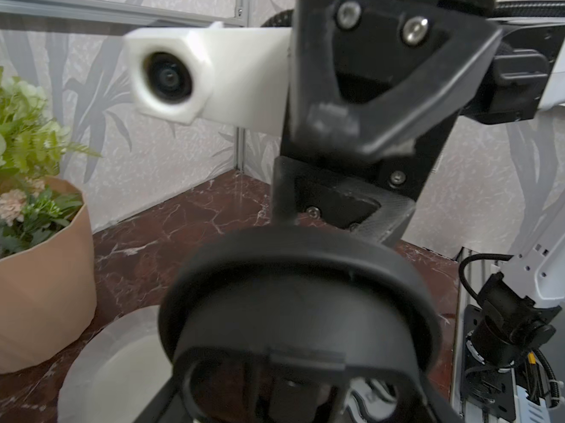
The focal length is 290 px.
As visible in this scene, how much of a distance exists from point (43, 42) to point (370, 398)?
2.180 ft

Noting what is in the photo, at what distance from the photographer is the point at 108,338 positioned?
0.806 ft

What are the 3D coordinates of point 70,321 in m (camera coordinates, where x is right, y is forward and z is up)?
(-0.286, 0.397, -0.141)

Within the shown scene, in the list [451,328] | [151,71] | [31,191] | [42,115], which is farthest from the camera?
[451,328]

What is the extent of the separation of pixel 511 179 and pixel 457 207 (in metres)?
0.12

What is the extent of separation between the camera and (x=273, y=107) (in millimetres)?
140

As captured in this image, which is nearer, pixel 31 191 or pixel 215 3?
pixel 31 191

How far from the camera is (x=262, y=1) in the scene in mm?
789

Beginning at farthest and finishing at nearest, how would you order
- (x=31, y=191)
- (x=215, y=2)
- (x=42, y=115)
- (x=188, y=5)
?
(x=215, y=2), (x=188, y=5), (x=42, y=115), (x=31, y=191)

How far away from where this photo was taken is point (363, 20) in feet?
0.29

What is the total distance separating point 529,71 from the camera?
0.553ft

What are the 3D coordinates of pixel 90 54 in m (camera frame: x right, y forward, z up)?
(-0.358, 0.555, 0.274)

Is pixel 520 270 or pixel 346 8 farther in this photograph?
pixel 520 270

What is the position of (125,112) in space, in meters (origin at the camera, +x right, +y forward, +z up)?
(-0.343, 0.644, 0.202)

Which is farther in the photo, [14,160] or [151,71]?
[14,160]

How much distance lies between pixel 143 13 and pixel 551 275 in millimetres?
783

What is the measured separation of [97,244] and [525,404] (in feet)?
2.58

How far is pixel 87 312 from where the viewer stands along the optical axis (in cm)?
42.9

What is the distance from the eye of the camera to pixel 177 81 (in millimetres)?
132

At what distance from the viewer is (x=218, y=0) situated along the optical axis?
75.3 cm

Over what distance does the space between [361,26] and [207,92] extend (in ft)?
0.24

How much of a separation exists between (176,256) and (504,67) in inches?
22.73

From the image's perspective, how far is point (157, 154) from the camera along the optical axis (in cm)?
74.8
